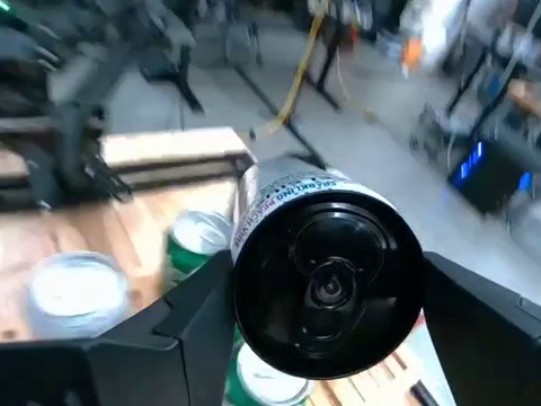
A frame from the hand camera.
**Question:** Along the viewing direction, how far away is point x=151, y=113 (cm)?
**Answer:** From where the picture was taken, point x=151, y=113 is about 251.6 cm away.

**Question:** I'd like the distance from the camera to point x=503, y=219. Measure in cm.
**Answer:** Point x=503, y=219 has a depth from the camera of 286.3 cm.

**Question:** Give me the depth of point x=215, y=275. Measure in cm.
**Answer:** Point x=215, y=275 lies at roughly 8.6 cm from the camera.

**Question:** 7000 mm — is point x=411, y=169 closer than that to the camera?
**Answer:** Yes.

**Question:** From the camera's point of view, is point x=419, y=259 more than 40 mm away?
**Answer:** Yes.

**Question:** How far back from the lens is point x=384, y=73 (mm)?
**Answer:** Point x=384, y=73 is at a depth of 4654 mm.

